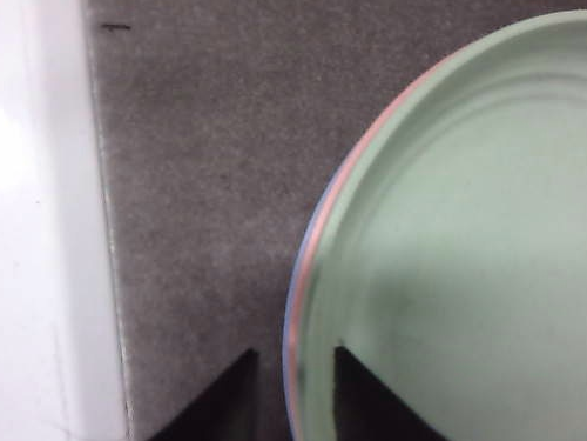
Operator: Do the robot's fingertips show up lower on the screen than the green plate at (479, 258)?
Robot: yes
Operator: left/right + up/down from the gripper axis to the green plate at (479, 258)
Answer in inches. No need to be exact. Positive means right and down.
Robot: 2, 0
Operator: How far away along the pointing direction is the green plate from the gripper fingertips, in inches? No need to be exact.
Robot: 2
